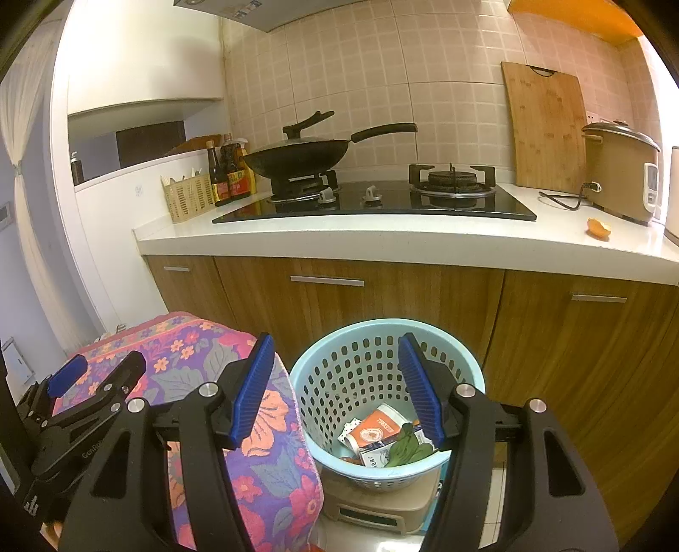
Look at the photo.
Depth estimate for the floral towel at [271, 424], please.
About 230 mm
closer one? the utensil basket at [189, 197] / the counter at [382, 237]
The counter
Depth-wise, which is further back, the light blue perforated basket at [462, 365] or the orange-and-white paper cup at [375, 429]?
The orange-and-white paper cup
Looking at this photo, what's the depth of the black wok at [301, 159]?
About 606 mm
